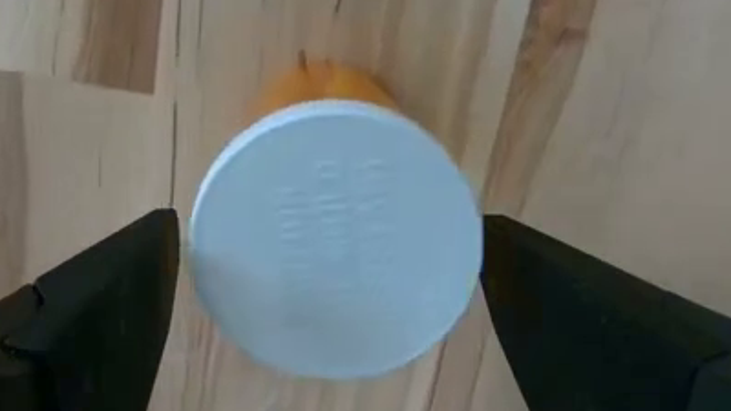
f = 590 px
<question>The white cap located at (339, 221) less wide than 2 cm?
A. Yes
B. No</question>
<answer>B</answer>
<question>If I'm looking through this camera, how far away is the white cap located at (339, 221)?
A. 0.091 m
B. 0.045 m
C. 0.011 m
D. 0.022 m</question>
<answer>A</answer>
